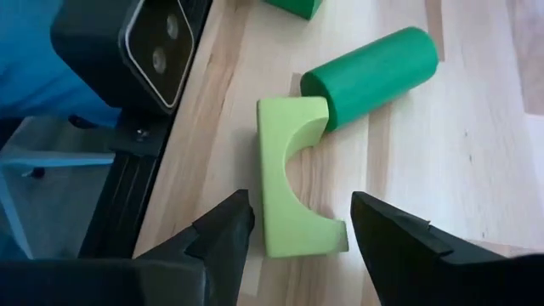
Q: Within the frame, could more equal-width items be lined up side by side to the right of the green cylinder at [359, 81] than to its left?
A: No
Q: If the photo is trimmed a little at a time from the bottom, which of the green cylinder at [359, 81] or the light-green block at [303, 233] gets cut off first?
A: The light-green block
